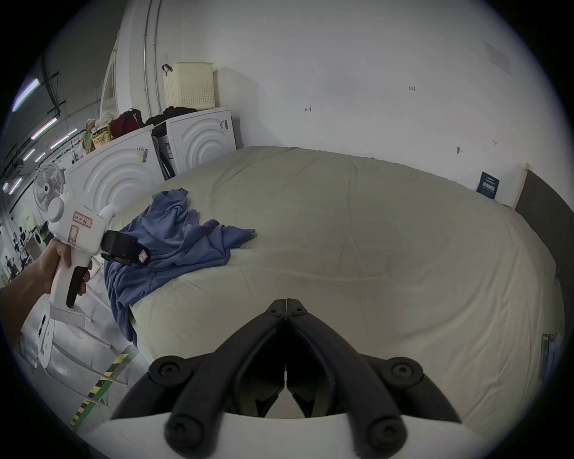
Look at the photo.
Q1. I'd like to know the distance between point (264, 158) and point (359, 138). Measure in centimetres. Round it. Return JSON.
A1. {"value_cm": 60}

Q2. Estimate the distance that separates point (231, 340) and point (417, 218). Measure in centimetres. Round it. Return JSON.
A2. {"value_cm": 47}

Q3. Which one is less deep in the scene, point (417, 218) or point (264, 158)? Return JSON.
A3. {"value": "point (417, 218)"}

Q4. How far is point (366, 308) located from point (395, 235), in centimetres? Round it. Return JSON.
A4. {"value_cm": 19}

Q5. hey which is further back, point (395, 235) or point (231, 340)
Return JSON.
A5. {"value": "point (395, 235)"}

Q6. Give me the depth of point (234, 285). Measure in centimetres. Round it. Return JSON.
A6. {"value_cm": 25}

